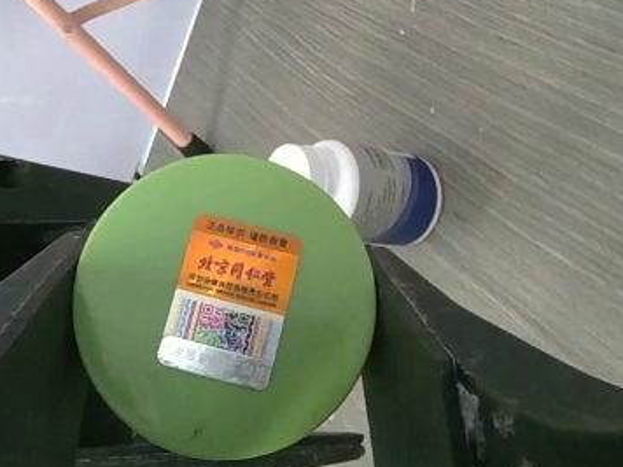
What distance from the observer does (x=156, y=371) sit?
120mm

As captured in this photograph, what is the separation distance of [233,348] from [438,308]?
3.3 centimetres

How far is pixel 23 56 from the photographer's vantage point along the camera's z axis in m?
0.66

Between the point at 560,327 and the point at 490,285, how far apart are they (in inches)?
1.67

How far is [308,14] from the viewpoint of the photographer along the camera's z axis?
513 millimetres

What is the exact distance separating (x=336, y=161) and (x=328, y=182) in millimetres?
12

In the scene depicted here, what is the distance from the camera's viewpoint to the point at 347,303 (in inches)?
4.95

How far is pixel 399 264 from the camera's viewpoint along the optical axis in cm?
13.2

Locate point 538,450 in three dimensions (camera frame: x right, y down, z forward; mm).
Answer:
(18, 17, 65)

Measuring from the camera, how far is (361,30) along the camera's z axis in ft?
1.54

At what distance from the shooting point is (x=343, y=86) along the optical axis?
1.570ft

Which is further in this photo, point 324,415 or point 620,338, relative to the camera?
point 620,338

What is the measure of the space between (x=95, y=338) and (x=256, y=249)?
30 mm

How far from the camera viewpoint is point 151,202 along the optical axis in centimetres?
12.6

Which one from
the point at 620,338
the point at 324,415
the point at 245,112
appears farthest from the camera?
the point at 245,112

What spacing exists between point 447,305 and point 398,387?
1.4 cm

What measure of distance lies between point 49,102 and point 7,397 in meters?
0.66

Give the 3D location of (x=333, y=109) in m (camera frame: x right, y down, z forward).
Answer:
(0.013, -0.080, 0.484)

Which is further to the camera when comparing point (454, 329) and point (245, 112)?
point (245, 112)

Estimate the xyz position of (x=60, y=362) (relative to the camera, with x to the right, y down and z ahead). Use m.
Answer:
(-0.040, 0.020, 0.117)

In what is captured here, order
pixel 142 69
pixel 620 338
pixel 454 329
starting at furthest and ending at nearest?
1. pixel 142 69
2. pixel 620 338
3. pixel 454 329

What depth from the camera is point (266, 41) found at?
549mm

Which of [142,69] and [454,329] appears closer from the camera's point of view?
[454,329]
